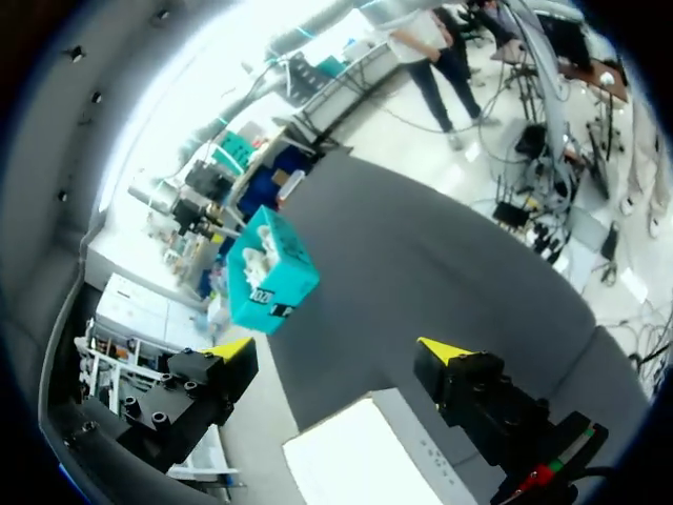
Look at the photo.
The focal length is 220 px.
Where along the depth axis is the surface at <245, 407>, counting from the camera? 70.3 inches
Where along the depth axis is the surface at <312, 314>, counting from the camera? 24.8 inches
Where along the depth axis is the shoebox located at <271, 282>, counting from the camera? 22.7 inches
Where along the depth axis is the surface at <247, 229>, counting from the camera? 34.8 inches
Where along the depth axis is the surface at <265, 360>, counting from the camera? 74.8 inches
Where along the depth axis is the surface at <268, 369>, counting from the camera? 71.2 inches
